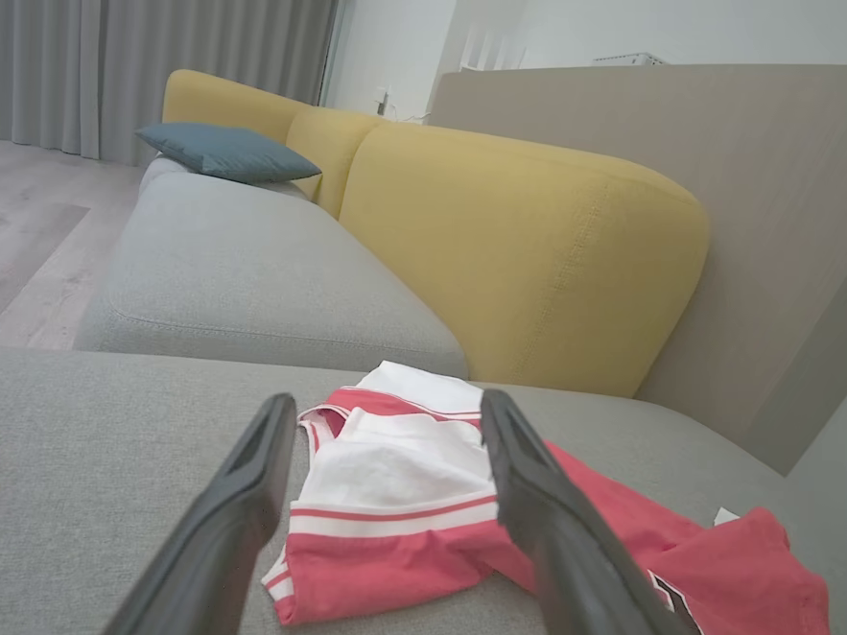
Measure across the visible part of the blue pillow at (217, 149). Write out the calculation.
True size ≈ 65.9 cm
Edge pixels: (137, 132), (319, 172)
Size in the image = √((319 - 137)² + (172 - 132)²) = 186 px
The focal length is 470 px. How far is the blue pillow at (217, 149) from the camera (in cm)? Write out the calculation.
Distance = focal length · true size / size in the image = 470 · 65.9 / 186 = 166.5 cm
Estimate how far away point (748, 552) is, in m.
0.335
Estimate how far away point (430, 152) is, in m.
1.099
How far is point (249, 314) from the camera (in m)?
0.630
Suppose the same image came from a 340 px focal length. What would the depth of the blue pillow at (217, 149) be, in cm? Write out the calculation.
Distance = focal length · true size / size in the image = 340 · 65.9 / 186 = 120.5 cm
